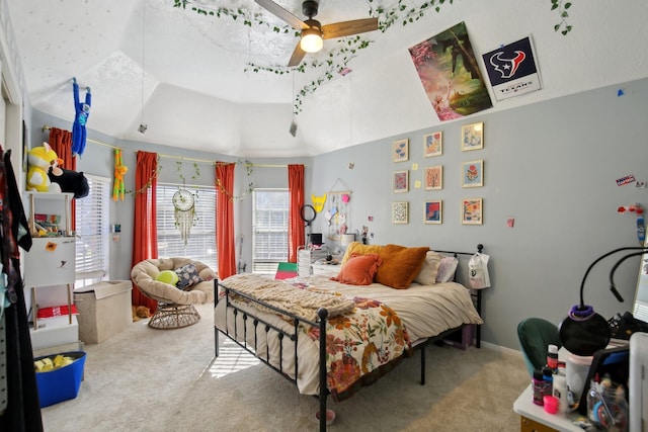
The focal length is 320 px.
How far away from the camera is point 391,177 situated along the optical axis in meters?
4.38

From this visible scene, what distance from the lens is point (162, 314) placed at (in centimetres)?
436

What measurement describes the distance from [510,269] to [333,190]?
287 centimetres

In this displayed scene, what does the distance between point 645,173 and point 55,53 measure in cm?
506

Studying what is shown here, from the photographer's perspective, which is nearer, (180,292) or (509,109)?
(509,109)

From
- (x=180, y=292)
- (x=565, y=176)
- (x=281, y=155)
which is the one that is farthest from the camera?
(x=281, y=155)

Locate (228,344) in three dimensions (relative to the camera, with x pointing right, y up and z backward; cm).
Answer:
(-105, -141, -348)

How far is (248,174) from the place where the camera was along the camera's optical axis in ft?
19.4

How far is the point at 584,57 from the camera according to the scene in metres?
2.63

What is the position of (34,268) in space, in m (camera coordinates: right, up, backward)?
(-2.35, -0.43, -2.58)

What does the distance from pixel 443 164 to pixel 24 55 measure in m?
4.11

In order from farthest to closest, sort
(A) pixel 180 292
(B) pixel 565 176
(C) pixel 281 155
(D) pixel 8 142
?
(C) pixel 281 155
(A) pixel 180 292
(B) pixel 565 176
(D) pixel 8 142

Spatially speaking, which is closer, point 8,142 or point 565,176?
point 8,142

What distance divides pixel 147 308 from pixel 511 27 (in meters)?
5.42

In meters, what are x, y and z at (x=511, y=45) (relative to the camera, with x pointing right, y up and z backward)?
(1.65, 1.51, -2.80)

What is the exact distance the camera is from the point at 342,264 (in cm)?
382

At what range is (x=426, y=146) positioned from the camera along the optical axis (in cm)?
394

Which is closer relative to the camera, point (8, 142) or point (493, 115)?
point (8, 142)

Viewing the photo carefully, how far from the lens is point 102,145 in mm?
4395

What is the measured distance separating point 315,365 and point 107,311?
2.97 meters

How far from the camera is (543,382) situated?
1.14 meters

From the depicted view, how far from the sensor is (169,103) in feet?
15.1

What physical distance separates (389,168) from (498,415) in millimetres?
2998
